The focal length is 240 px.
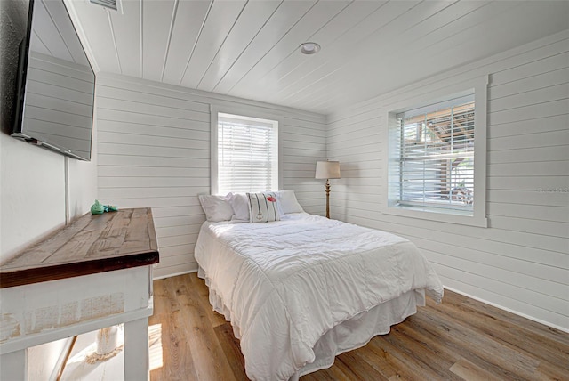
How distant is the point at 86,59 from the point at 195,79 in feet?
4.23

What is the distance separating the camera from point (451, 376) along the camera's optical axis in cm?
149

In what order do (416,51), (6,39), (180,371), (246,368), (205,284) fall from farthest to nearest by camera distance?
1. (205,284)
2. (416,51)
3. (180,371)
4. (246,368)
5. (6,39)

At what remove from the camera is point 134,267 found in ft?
2.69

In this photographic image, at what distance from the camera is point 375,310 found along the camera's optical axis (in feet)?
6.02

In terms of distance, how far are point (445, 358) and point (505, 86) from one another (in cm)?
235

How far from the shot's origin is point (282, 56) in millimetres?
2254

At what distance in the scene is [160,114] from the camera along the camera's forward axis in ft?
9.54

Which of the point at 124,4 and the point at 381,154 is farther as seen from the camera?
the point at 381,154

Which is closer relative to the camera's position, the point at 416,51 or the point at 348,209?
the point at 416,51

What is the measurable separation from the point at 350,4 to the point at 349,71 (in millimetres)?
1033

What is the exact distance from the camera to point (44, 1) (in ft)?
3.25

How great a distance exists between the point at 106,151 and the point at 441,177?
3.79 meters

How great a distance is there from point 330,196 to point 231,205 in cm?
188

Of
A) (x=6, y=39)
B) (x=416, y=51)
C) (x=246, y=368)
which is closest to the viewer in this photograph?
(x=6, y=39)

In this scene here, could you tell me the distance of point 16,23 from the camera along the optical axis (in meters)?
0.89

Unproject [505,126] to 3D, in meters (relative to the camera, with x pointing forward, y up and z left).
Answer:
(2.23, 0.58, -2.02)

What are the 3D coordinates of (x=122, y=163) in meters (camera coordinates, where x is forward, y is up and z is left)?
(2.73, 0.30, 1.82)

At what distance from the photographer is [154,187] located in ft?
9.46

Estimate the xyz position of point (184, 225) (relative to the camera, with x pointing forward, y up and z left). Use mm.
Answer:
(3070, -443, 1263)

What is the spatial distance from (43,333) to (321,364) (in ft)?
4.73

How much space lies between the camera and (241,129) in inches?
140

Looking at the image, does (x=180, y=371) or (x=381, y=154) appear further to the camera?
(x=381, y=154)
